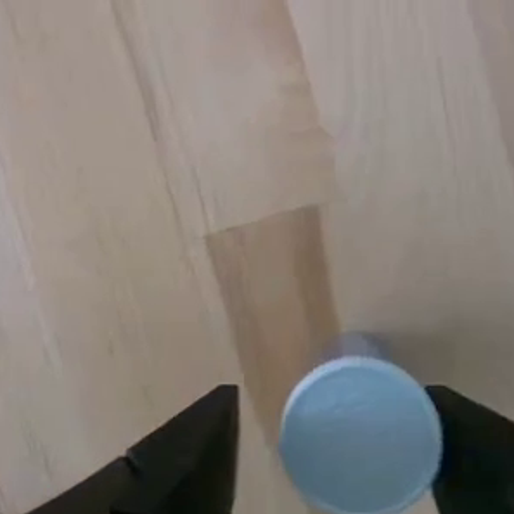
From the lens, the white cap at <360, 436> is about nine centimetres away.
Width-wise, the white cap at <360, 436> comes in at three centimetres.
